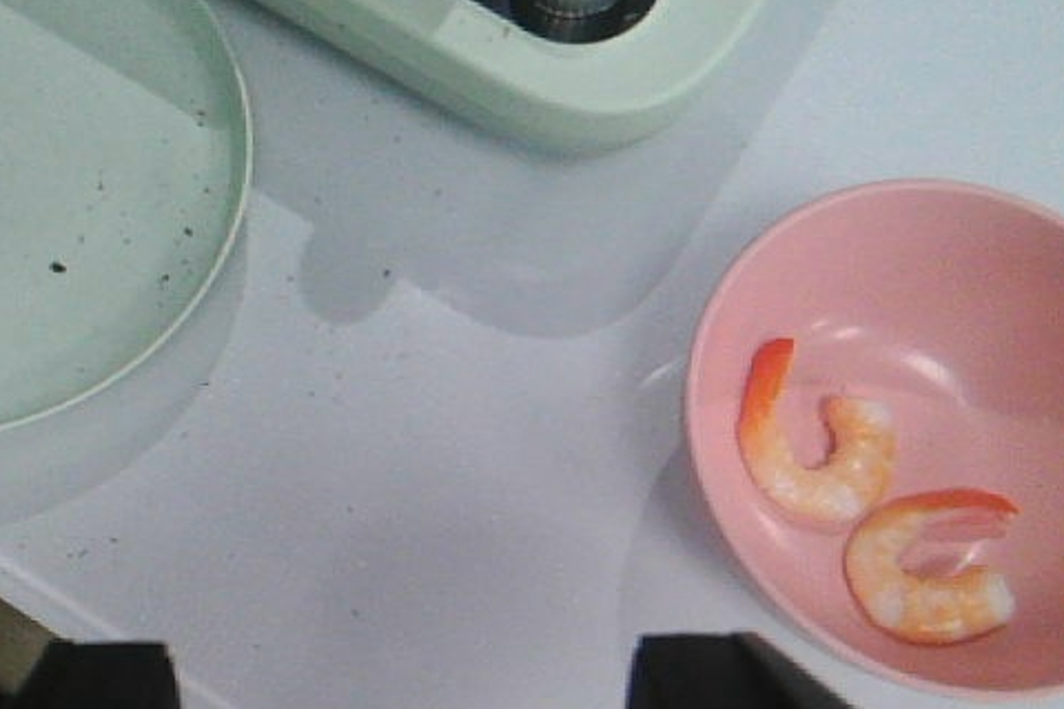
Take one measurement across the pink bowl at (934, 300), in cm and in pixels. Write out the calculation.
Real size ≈ 13.0 cm
Edges: (891, 182), (891, 674)
Size in pixels = 674 − 182 = 492 px
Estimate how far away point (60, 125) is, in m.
0.352
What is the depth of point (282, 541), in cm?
31.8
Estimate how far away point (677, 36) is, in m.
0.306
